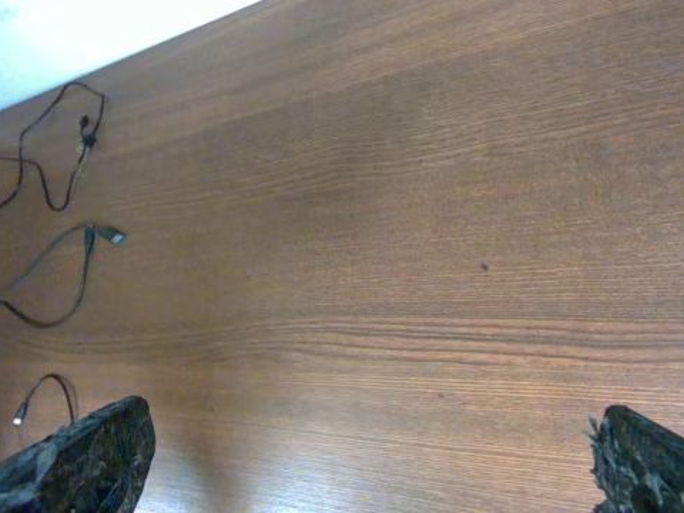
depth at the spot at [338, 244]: 447 mm.
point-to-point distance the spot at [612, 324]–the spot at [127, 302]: 535 mm.
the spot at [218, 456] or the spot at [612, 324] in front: The spot at [612, 324].
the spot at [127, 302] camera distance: 593 mm.
